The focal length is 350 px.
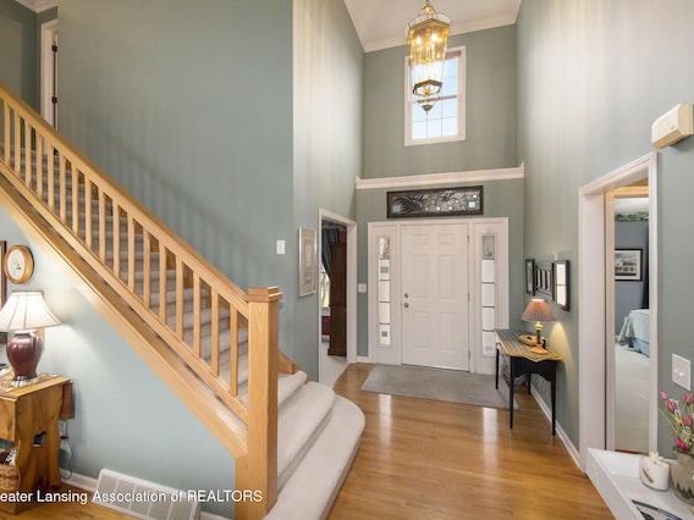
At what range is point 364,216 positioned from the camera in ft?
17.9

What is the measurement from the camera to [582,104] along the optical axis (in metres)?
2.70

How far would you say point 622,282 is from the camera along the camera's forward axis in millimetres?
6937

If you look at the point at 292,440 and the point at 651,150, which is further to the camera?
the point at 292,440

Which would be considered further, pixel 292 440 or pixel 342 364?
pixel 342 364

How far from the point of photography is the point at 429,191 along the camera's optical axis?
17.1 ft

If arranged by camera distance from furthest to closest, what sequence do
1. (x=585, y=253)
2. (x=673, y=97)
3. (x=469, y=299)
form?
(x=469, y=299) → (x=585, y=253) → (x=673, y=97)

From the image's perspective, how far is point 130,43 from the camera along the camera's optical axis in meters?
3.88

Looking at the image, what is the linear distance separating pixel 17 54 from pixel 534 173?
699 centimetres

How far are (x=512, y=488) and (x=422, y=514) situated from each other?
0.75 m

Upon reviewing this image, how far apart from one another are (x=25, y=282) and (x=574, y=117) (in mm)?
4408

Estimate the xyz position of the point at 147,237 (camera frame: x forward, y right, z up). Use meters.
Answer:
(2.28, -1.34, 0.15)

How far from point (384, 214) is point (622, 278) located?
514 centimetres

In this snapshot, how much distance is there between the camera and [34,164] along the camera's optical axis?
3539 mm

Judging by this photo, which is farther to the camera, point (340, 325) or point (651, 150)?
point (340, 325)

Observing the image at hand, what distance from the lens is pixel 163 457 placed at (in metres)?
2.12

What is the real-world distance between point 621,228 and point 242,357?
25.3 feet

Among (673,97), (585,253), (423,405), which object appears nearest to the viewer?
(673,97)

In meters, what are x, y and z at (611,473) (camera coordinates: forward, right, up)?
(1.57, 1.16, -0.94)

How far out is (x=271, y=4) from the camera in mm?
3348

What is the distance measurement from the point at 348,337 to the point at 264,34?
13.3ft

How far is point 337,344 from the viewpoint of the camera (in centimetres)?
581

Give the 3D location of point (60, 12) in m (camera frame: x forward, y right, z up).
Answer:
(4.17, -3.54, 3.06)
